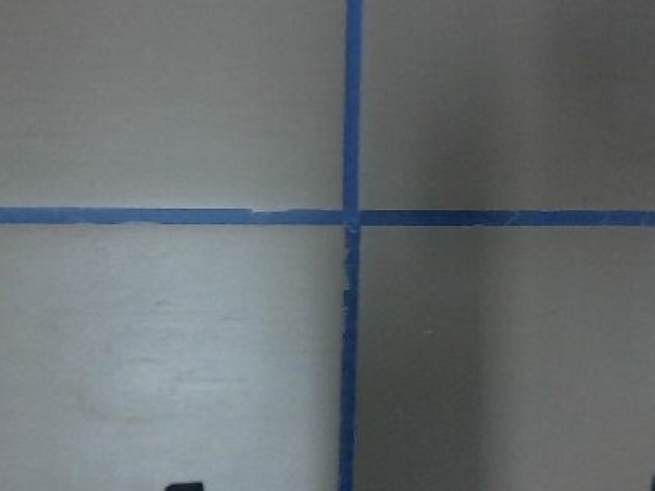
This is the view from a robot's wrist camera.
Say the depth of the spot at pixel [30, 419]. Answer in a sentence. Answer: It's 47.8 centimeters away.
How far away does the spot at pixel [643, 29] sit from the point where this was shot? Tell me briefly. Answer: Around 45.3 centimeters.
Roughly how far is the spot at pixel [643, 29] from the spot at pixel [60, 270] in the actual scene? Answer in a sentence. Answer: That's roughly 40.2 centimeters.
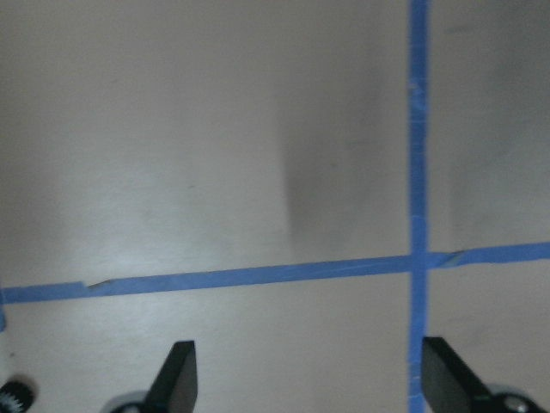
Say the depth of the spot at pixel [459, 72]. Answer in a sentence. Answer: It's 19.9 centimeters away.
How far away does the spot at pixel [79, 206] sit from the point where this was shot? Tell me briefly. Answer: Around 21.7 centimeters.
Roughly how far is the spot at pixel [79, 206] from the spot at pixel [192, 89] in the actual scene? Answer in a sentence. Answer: That's roughly 8.9 centimeters.
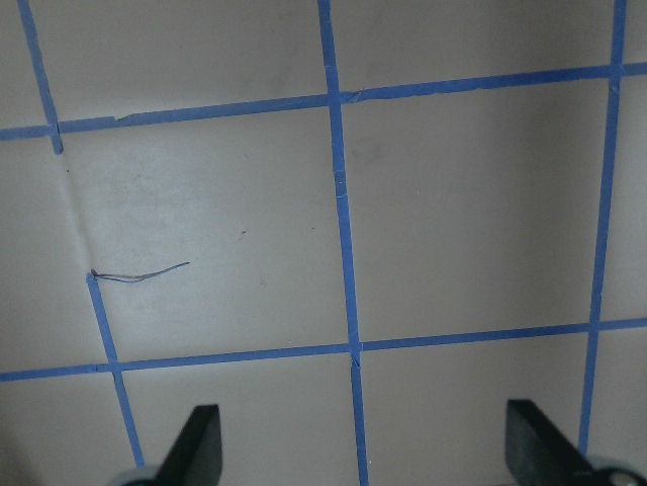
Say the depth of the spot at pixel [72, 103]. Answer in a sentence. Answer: It's 40.2 centimeters away.
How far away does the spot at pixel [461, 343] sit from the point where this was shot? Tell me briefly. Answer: Around 47.4 centimeters.
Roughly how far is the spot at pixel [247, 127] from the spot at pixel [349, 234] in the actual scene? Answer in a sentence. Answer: That's roughly 13.3 centimeters.
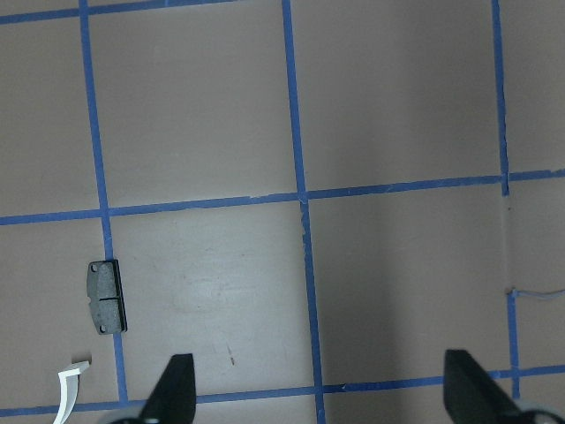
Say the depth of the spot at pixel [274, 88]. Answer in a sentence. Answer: It's 48.7 centimeters away.
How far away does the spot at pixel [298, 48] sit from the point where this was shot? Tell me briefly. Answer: Around 48.4 centimeters.
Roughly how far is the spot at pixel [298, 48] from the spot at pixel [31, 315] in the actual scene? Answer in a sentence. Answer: That's roughly 46.1 centimeters.
